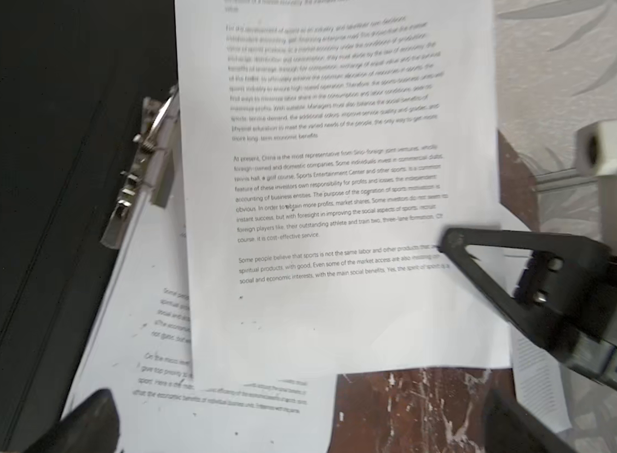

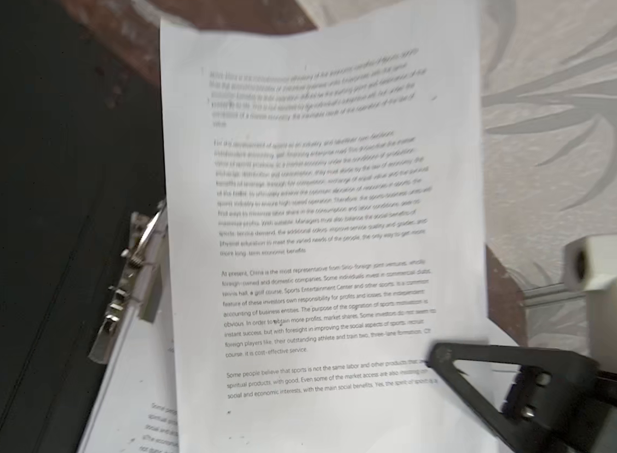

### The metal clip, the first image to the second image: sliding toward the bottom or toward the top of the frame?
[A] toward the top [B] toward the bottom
[B] toward the bottom

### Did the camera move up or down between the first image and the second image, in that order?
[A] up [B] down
[A] up

